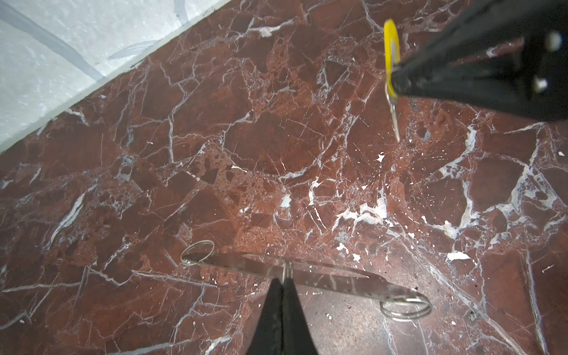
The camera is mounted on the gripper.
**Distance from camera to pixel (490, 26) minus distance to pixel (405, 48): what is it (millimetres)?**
-248

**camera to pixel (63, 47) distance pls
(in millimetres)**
344

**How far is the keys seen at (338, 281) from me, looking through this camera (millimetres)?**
279

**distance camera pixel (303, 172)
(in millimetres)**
313

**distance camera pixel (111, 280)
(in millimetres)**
313

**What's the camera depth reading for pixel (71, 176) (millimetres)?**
355

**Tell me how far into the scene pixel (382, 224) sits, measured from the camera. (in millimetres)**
287

